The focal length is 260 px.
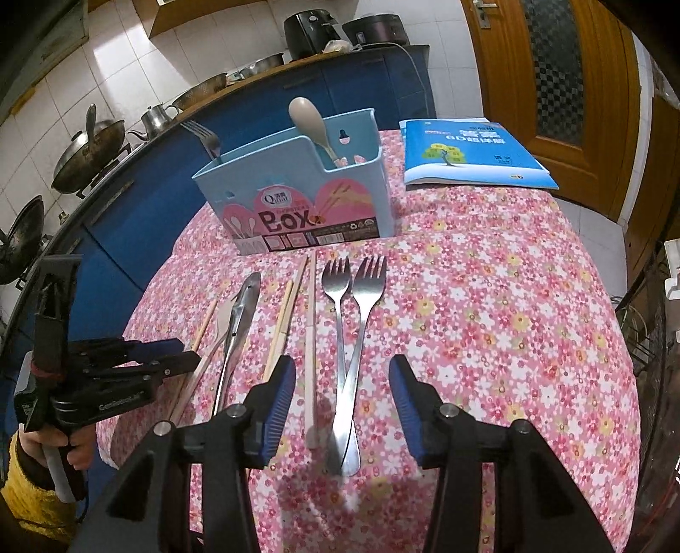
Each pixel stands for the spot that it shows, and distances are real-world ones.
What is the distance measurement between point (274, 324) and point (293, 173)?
127 mm

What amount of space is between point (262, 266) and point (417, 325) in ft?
0.561

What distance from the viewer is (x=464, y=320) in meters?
0.161

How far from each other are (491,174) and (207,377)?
364mm

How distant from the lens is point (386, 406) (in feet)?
0.476

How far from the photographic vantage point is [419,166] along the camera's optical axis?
278 mm

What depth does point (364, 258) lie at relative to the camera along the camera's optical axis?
0.739 ft

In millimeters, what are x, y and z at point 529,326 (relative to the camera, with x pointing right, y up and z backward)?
(126, -20, -140)

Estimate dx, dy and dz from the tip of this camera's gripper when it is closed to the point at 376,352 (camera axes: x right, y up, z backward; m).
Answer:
(0.022, -0.001, -0.040)

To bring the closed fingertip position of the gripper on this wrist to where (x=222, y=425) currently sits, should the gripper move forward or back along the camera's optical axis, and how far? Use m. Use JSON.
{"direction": "back", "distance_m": 0.062}

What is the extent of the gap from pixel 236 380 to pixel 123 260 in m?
0.598

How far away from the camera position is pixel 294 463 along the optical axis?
0.448ft

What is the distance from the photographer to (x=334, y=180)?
203 millimetres

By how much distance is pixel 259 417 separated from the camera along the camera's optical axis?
0.245 feet

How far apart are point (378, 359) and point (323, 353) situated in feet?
0.129

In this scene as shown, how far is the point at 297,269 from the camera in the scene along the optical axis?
244mm

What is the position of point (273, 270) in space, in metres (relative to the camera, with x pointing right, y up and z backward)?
(-0.067, 0.026, -0.254)

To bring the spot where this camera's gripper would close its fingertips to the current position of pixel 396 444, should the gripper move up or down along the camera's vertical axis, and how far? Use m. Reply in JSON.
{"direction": "down", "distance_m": 0.048}

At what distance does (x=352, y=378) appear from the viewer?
0.531 ft

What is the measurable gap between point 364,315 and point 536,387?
0.129 meters

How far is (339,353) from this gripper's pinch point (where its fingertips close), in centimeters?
4.7

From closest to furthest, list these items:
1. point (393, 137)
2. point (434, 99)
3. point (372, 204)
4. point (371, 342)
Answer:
point (371, 342) < point (372, 204) < point (393, 137) < point (434, 99)

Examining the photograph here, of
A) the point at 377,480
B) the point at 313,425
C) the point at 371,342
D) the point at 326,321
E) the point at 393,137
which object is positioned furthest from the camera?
the point at 393,137

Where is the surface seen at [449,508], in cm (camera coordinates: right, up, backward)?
(2.5, -5.0, -4.2)

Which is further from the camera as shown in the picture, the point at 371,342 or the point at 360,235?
the point at 360,235

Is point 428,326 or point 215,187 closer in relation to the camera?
point 428,326

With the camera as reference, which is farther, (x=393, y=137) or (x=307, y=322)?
(x=393, y=137)
